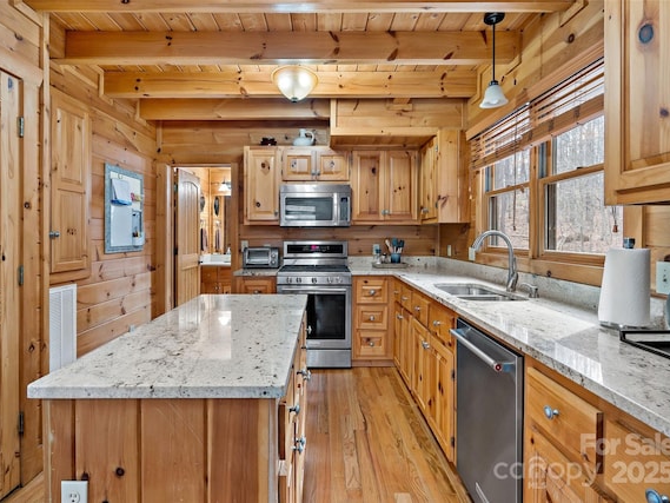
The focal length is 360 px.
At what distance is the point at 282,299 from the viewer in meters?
1.96

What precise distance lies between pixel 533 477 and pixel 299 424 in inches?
35.3

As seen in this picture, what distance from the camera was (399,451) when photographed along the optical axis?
214 cm

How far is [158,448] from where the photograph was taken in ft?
2.74

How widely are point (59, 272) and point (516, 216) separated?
3199 millimetres

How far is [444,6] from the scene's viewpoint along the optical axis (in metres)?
1.92

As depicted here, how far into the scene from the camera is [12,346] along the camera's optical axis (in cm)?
184

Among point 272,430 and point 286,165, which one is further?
point 286,165

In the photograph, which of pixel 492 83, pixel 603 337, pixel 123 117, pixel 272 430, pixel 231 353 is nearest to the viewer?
pixel 272 430

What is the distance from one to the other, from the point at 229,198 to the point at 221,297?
14.6ft

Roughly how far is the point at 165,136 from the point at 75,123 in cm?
154

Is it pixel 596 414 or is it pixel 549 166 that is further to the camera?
pixel 549 166

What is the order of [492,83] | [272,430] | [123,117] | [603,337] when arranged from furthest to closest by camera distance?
1. [123,117]
2. [492,83]
3. [603,337]
4. [272,430]

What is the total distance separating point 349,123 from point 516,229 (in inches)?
68.3

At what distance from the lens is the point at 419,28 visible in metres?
2.43

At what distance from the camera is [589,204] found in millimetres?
1919

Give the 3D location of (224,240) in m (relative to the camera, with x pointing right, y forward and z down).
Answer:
(-1.97, 6.33, -0.19)

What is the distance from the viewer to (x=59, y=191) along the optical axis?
2.37 m

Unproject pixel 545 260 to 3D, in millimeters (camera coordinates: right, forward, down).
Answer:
(1217, 2122, 54)

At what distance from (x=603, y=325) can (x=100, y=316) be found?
3.30m

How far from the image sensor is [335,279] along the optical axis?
3.42 m

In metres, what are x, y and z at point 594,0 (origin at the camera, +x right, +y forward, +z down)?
(1.23, 1.76, -1.20)

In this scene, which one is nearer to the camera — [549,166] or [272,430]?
[272,430]
